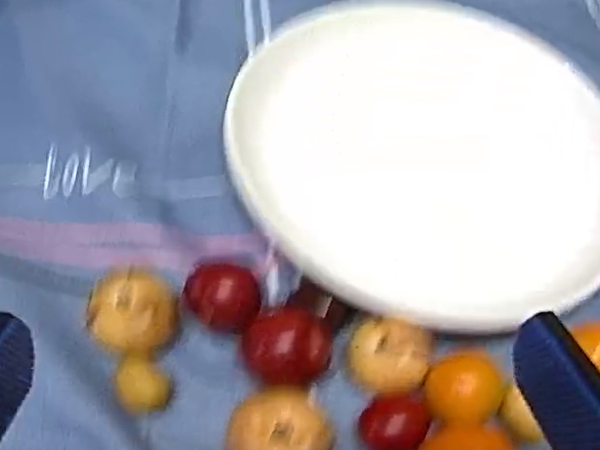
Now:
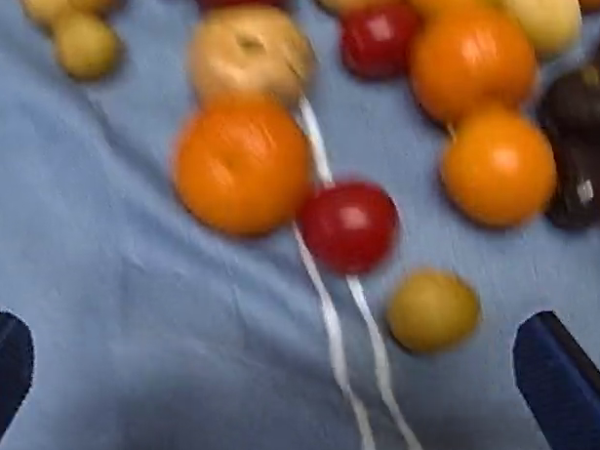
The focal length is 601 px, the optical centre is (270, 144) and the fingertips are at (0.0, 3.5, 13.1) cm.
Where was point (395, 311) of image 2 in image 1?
out of view
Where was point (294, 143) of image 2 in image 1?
out of view
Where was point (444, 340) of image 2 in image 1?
out of view
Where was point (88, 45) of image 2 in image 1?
[143, 392]
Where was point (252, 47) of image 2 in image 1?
[282, 435]
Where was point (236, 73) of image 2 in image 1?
out of view
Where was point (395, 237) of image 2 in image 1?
out of view
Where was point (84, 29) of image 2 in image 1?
[141, 376]
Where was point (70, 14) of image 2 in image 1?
[129, 354]
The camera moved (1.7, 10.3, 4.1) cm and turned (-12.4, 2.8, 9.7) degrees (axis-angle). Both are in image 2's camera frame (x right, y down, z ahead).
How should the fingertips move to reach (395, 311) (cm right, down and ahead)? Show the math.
In image 1: out of view, so can't triangulate
Depth by eye ≈ 17.4 cm
Right of the camera ≈ 3.8 cm
Down from the camera ≈ 5.0 cm
From the fingertips = (right, down, depth) - fingertips = (3.8, 5.0, 17.4) - (0.0, 3.5, 13.1) = (3.8, 1.5, 4.3) cm
Between the fingers? no
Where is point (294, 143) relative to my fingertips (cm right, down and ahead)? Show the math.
In image 1: out of view, so can't triangulate
Depth by eye ≈ 18.9 cm
Right of the camera = (x - centre x) × depth / focal length = (294 - 270) × 18.9 / 601 = 0.8 cm
Down from the camera = (y - centre y) × depth / focal length = (143 - 144) × 18.9 / 601 = 0.0 cm
From the fingertips = (right, down, depth) - fingertips = (0.8, 0.0, 18.9) - (0.0, 3.5, 13.1) = (0.8, -3.5, 5.8) cm
Between the fingers? no
